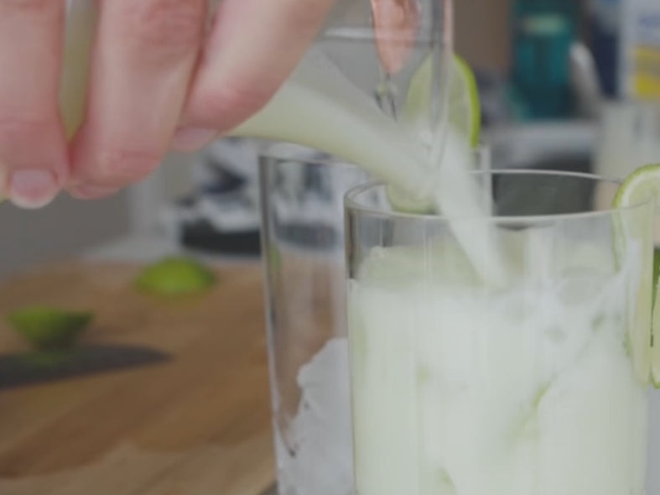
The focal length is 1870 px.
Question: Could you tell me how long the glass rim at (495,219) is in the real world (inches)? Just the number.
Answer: 2.9

